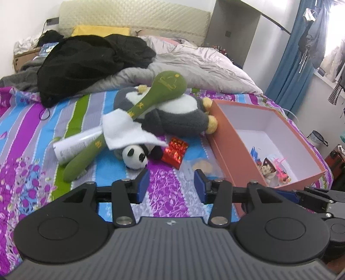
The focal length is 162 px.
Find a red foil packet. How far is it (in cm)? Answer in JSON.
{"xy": [175, 150], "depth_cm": 45.1}
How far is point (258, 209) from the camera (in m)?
0.062
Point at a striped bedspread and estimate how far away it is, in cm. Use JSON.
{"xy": [168, 194], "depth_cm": 34.5}
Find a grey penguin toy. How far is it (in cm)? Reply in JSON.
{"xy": [181, 116], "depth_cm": 44.2}
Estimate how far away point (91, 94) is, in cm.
55.7
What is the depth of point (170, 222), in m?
0.060
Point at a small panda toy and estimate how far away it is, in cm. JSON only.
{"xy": [136, 155], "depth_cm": 35.3}
